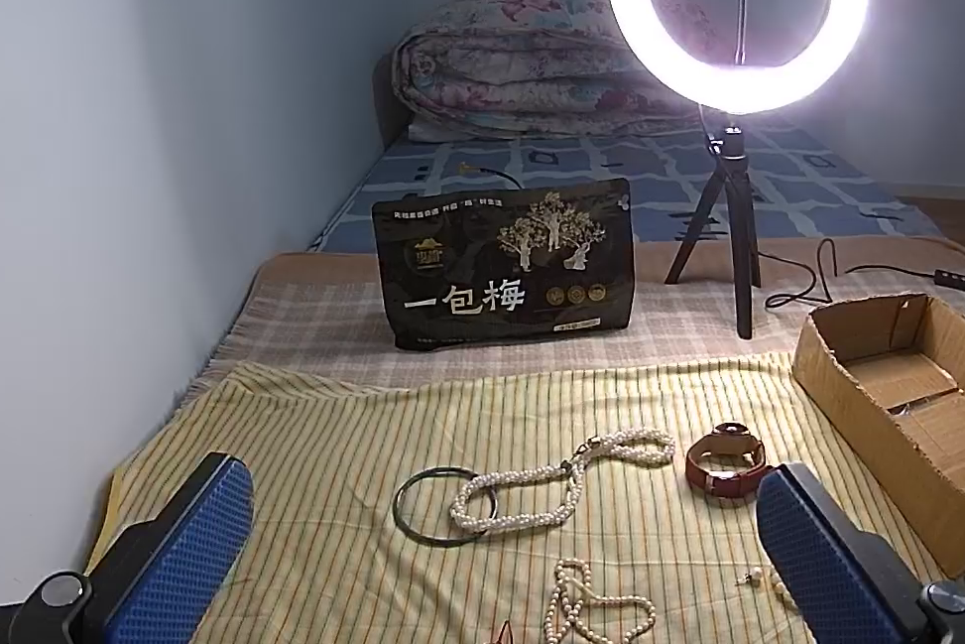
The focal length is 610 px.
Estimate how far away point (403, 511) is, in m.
0.399
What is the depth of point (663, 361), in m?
0.544
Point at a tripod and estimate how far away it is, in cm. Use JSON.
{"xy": [731, 166], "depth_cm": 55.9}
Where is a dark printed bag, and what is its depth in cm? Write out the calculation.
Position in the image: (472, 265)
Edges: (381, 276), (633, 251)
Size in the image = √((633 − 381)² + (276 − 251)²) = 253 px
Real size ≈ 23.5 cm
Depth = focal length × real size / size in the image = 610 × 23.5 / 253 = 56.7 cm
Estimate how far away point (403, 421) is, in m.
0.482
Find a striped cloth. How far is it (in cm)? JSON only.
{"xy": [378, 636], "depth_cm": 31.1}
